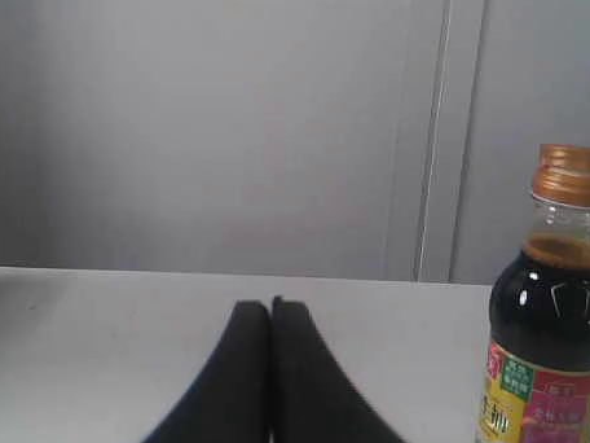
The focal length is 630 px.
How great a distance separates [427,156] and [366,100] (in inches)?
5.79

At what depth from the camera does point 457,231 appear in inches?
46.11

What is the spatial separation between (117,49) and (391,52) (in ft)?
1.534

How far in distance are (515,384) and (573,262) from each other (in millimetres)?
73

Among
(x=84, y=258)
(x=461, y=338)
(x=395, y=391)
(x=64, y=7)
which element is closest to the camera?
(x=395, y=391)

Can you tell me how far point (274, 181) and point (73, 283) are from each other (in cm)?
50.6

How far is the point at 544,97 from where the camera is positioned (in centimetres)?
109.8

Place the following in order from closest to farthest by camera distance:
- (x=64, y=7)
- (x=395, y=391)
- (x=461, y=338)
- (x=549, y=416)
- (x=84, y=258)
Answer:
(x=549, y=416) → (x=395, y=391) → (x=461, y=338) → (x=64, y=7) → (x=84, y=258)

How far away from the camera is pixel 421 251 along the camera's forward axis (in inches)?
46.60

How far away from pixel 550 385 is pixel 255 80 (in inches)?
32.72

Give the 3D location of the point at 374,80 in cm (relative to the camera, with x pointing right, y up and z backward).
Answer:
(13.6, 24.1, -108.7)

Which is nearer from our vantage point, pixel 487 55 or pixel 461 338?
pixel 461 338

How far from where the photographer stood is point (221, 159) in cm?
112.3

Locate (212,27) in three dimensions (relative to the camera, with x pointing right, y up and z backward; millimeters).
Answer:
(-139, 328, -1056)

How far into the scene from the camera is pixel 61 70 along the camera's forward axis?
3.508 feet

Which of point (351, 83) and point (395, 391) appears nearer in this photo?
point (395, 391)

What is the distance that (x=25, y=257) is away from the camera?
117.8cm

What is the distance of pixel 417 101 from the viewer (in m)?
1.097

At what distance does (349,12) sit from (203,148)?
0.342 metres

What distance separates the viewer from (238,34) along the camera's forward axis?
106.0 centimetres

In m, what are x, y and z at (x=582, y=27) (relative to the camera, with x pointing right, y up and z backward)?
(0.472, 0.319, -1.063)

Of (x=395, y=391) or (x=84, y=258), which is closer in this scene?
(x=395, y=391)

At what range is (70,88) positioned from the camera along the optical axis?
1079 mm
